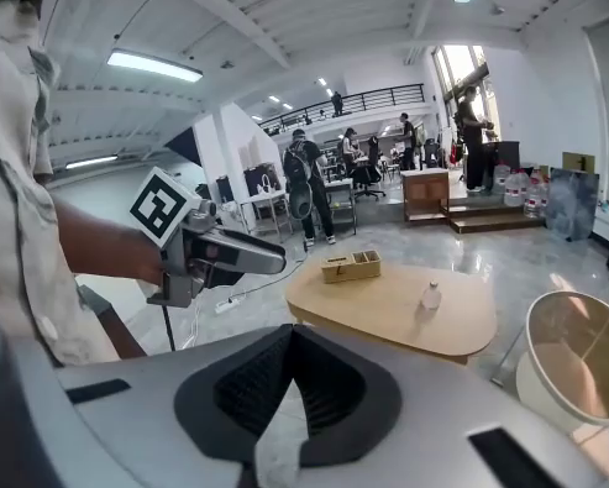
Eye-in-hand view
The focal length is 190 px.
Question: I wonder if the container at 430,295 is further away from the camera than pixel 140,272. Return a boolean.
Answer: true

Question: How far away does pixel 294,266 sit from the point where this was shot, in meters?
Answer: around 2.33 m

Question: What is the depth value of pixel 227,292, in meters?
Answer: around 2.02 m

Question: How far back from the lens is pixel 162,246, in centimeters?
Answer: around 17 cm

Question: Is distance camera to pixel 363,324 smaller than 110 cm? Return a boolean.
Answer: true

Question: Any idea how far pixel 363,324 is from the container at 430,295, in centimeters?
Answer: around 30 cm

